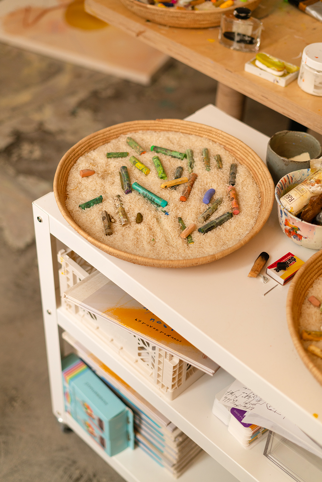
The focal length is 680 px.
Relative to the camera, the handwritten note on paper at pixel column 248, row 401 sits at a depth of 1.12 m.
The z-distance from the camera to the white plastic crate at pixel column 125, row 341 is 1.27 m.
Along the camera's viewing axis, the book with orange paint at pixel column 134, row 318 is 1.18 m out.
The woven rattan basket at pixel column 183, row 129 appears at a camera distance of 1.34 m.
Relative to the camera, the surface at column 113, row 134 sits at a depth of 1.32 m.
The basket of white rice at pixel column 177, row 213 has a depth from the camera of 1.18 m.
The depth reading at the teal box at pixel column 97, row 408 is 1.38 m.
